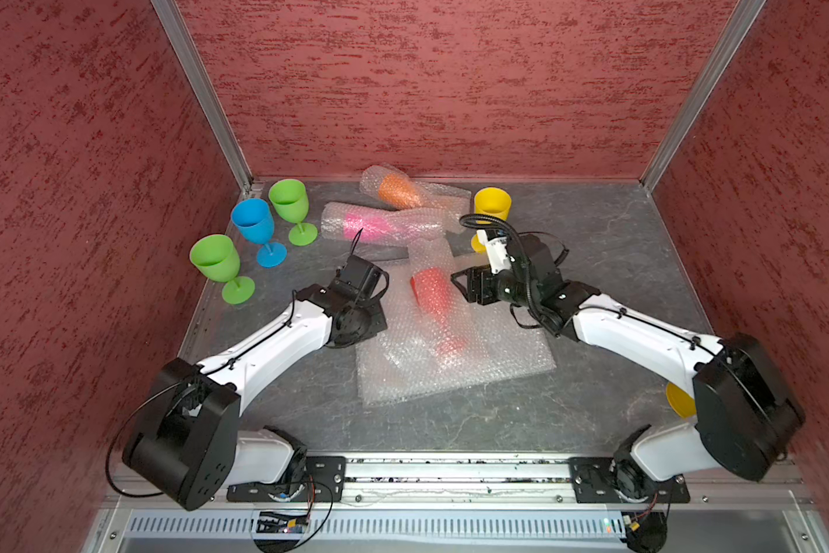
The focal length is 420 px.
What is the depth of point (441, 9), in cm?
87.3
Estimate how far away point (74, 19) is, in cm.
66.6
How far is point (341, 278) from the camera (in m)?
0.697
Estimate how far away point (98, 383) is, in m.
0.718
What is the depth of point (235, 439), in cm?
45.1
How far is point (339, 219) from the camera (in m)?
1.034
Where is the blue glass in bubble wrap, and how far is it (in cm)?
(250, 215), 99.4 cm
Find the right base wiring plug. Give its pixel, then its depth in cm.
(643, 529), 72.2 cm
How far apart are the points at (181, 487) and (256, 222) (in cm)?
58.3
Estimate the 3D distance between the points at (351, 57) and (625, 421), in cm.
95.6
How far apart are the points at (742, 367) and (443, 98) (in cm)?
78.9
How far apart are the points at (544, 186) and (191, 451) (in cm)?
104.7
